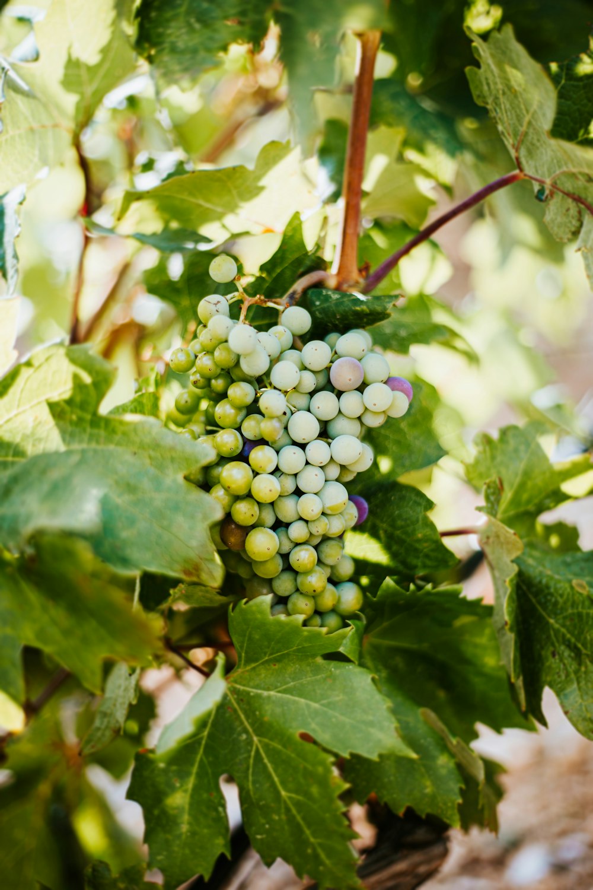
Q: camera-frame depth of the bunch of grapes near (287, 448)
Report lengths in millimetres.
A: 349 millimetres
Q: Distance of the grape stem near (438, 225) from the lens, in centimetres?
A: 43.1 centimetres
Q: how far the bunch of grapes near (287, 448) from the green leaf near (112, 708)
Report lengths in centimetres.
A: 13.8 centimetres
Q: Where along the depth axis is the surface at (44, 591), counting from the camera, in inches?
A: 12.3 inches
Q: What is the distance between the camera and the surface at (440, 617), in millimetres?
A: 410 millimetres
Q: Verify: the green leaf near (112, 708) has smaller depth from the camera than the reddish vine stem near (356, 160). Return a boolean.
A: true
